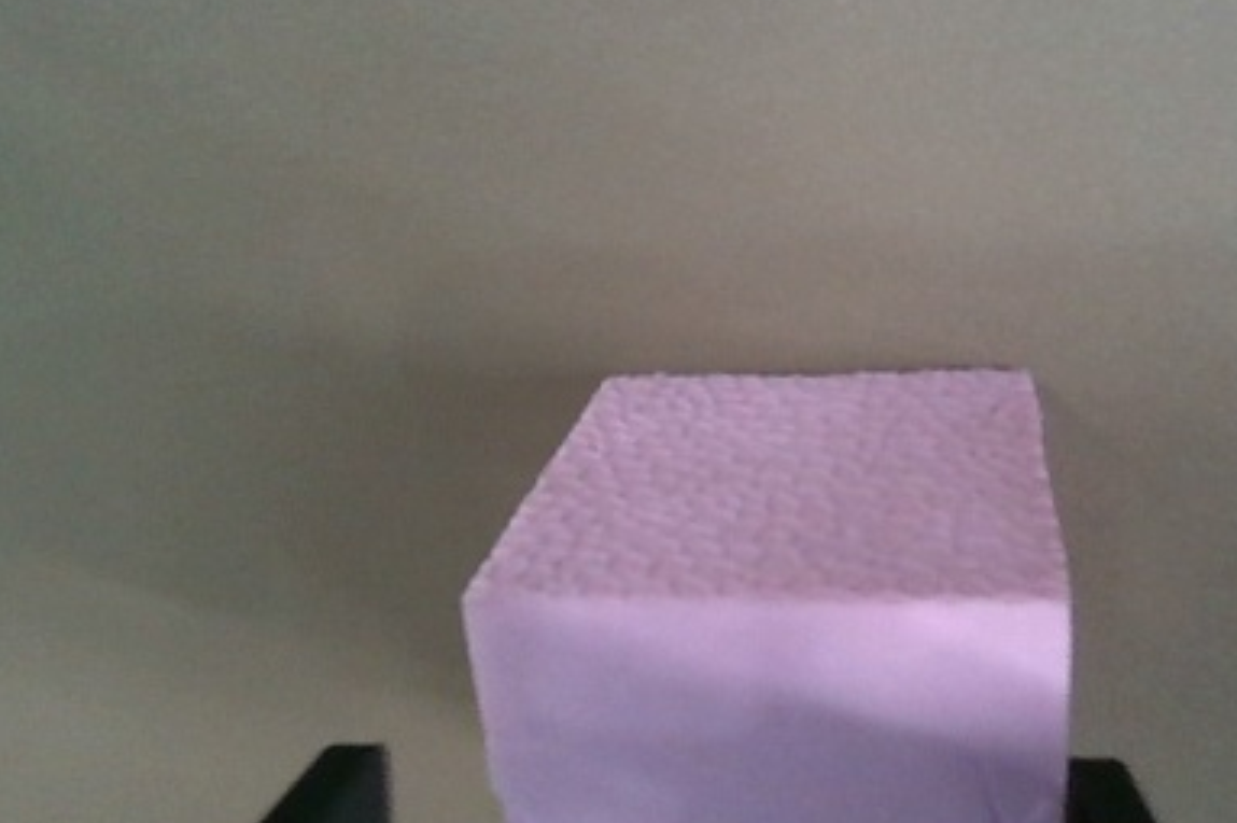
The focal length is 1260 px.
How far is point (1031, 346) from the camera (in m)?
0.17
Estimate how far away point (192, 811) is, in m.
0.21
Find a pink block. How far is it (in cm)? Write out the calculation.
Location: (770, 608)
Opposite edges: (486, 727), (1064, 727)
Apparent span = 1064 - 486 = 578 px
True span ~ 5.6 cm
Depth = focal length * true span / apparent span = 1260 * 5.6 / 578 = 12.2 cm
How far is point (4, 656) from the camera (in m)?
0.21
